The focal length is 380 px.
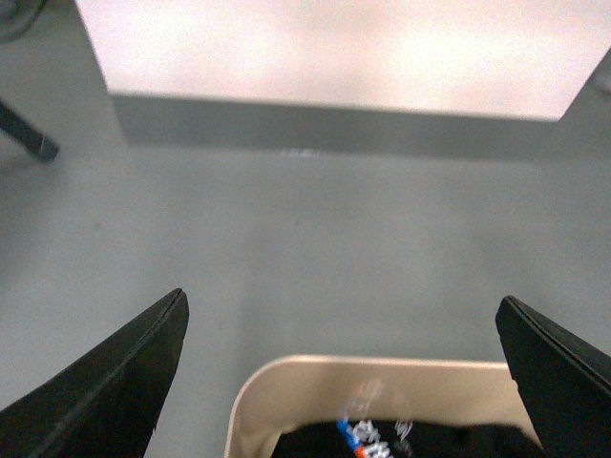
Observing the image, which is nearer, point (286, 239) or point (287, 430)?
point (287, 430)

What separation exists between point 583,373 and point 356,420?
1.375 ft

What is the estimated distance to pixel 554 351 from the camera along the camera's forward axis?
80mm

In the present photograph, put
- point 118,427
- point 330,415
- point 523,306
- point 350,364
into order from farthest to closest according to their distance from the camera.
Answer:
1. point 330,415
2. point 350,364
3. point 523,306
4. point 118,427

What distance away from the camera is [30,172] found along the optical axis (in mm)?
756

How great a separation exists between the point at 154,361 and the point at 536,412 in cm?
8.6

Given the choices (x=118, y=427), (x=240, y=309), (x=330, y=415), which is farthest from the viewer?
(x=240, y=309)

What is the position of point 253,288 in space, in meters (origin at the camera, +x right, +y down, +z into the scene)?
(-0.085, 0.089, 0.629)

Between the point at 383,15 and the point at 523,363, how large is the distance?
65.3cm

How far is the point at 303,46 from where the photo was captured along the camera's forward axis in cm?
65.5

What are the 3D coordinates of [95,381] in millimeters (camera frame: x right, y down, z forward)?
(-36, 25, 65)

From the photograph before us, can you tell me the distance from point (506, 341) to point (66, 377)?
9.9 centimetres

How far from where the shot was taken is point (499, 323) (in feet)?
0.34

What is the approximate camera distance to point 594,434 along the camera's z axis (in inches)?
2.83

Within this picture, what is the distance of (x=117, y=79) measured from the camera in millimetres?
710

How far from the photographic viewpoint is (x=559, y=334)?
3.25 inches

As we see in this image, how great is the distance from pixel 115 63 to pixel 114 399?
768 millimetres

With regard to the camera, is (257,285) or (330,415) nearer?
(330,415)

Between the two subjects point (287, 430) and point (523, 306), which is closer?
point (523, 306)

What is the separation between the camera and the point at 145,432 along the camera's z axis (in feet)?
0.27

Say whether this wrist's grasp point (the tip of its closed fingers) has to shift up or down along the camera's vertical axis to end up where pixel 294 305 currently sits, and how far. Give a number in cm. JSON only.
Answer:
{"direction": "down", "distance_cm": 9.6}

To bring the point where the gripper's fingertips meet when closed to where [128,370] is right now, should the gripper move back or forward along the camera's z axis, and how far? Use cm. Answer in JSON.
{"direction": "back", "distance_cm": 3.0}

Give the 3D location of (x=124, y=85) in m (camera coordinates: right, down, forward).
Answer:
(-0.343, -0.284, 0.719)

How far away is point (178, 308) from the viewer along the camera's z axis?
0.09 metres

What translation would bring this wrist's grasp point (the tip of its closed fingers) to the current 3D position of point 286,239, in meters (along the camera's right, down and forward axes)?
(-0.044, -0.010, 0.597)

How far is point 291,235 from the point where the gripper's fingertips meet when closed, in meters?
0.60
